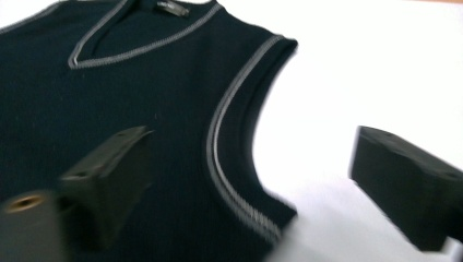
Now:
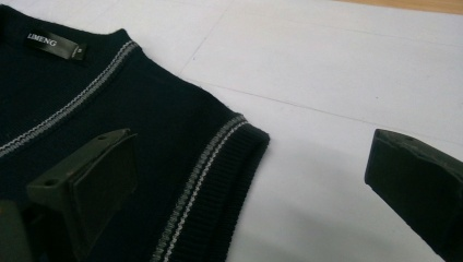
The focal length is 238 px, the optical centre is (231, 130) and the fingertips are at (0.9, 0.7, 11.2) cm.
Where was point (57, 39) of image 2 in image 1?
[174, 4]
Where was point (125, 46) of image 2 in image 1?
[214, 9]
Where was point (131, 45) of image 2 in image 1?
[217, 8]
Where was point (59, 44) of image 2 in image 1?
[175, 7]
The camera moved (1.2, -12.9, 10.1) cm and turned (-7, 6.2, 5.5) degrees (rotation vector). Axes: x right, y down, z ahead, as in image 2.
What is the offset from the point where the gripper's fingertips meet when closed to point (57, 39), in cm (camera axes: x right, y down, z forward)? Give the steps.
Match in image 1: (174, 4)
Lens distortion: small
Without the rotation = (174, 4) rotated by (7, -6.2, -5.5) degrees = (125, -33)
Shift in y = -33 - 39 = -72 px
Pixels from centre = -33 - 130 = -163 px
Depth = (focal length * move down - pixels from centre * move ahead) / shift = (238 * (-12.9) - (-163) * 10.1) / (-72) = (-3070.2 - (-1646.3)) / (-72) = -1423.9 / (-72) = 19.8 cm
Right of the camera = (x - centre x) * depth / focal length = (57 - 231) * 19.8 / 238 = -14.5 cm
Down from the camera = (y - centre y) * depth / focal length = (39 - 130) * 19.8 / 238 = -7.6 cm
From the fingertips = (right, down, depth) - fingertips = (-14.5, -7.6, 19.8) - (0.9, 0.7, 11.2) = (-15.4, -8.3, 8.6) cm
Would the fingertips close on that exact spot? no
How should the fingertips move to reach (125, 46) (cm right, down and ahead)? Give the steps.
Match in image 1: (214, 9)
Lens distortion: small
Without the rotation = (214, 9) rotated by (7, -6.2, -5.5) degrees = (171, -29)
Shift in y = -29 - 46 = -75 px
Pixels from centre = -29 - 130 = -159 px
Depth = (focal length * move down - pixels from centre * move ahead) / shift = (238 * (-12.9) - (-159) * 10.1) / (-75) = (-3070.2 - (-1605.9)) / (-75) = -1464.3 / (-75) = 19.5 cm
Right of the camera ~ -8.8 cm
Down from the camera ~ -7.0 cm
From the fingertips = (right, down, depth) - fingertips = (-8.8, -7.0, 19.5) - (0.9, 0.7, 11.2) = (-9.7, -7.7, 8.3) cm
Would the fingertips close on that exact spot? no
